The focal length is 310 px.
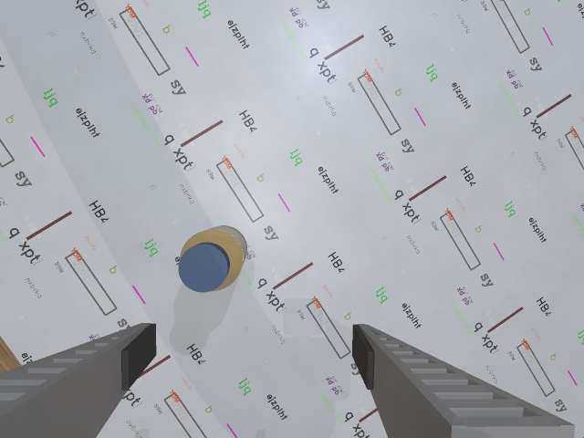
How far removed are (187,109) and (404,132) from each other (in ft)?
0.678

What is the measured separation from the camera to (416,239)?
12.21 inches

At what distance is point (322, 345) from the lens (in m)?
0.304

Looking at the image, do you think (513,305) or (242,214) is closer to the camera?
(242,214)

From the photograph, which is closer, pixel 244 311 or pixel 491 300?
pixel 244 311

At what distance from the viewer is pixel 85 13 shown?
0.278 meters

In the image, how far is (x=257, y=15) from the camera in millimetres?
291

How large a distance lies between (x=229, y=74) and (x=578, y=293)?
414 mm

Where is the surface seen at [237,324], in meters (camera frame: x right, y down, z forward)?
(-0.051, 0.099, 0.296)

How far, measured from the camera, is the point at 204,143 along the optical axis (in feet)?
0.951

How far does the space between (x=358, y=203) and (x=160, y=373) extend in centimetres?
24.4

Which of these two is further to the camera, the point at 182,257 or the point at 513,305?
the point at 513,305

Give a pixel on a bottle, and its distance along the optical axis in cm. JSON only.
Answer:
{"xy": [213, 259], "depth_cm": 19.5}

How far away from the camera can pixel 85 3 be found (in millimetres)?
278

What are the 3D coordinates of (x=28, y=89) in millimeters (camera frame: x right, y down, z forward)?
(-230, -113, 275)

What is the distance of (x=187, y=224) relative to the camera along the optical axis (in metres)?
0.290

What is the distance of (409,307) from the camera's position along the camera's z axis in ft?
1.021

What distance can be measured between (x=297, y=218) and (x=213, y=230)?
0.317 feet
